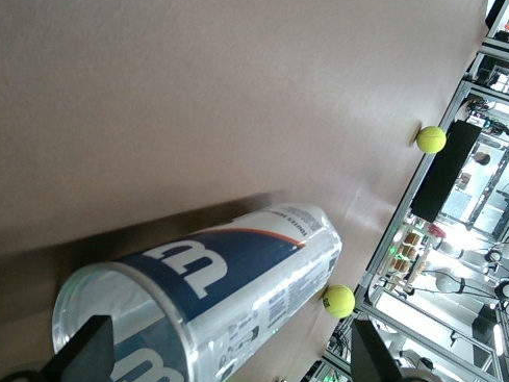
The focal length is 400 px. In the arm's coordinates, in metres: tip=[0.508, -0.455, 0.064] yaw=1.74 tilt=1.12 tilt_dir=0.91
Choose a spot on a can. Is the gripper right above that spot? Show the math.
Can: at (224, 287)
Going straight down, the gripper lands at: (221, 332)
Gap right in the image ≈ 0.016 m
Gap up in the image ≈ 0.003 m
Image right, in the arm's axes = (cos(yaw), sin(yaw)) = (cos(1.74), sin(1.74)) = (-0.168, 0.986)
Image up, in the arm's axes = (-sin(yaw), cos(yaw)) = (-0.986, -0.168)
Move = gap right · image right + gap up · image up = 0.016 · (-0.168, 0.986) + 0.003 · (-0.986, -0.168) = (-0.006, 0.015) m
Target = tip + move = (0.508, -0.455) + (-0.006, 0.015) = (0.502, -0.440) m
Distance to move = √((-0.006)² + 0.015²) = 0.016 m
Lined up (within 0.02 m)? 0.016 < 0.02, so yes
